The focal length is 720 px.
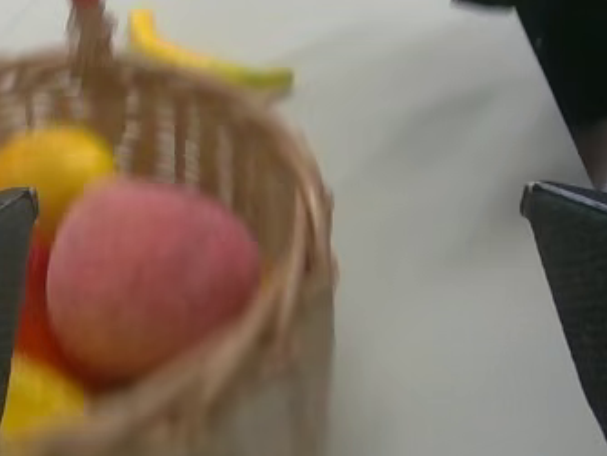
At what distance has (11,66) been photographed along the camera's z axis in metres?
0.280

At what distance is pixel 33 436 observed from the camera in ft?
0.469

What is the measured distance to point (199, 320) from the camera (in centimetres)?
20.9

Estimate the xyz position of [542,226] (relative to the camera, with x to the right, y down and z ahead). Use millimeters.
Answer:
(33, -1, 105)

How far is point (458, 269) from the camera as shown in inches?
13.53

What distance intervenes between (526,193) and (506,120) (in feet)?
1.150

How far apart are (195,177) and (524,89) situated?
26.2 cm

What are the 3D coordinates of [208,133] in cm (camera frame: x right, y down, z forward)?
(-4.0, -3.9, 29.2)

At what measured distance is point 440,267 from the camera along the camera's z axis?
344 millimetres

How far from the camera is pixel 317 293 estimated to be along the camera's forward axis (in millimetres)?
196

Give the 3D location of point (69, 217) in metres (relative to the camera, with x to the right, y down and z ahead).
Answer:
(-0.074, -0.003, 0.222)

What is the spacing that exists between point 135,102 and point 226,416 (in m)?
0.169

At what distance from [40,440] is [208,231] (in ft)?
0.292

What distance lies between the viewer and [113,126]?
303mm

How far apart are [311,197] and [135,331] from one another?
0.225ft

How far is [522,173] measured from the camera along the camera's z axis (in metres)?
0.401

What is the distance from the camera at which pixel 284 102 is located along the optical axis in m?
0.452
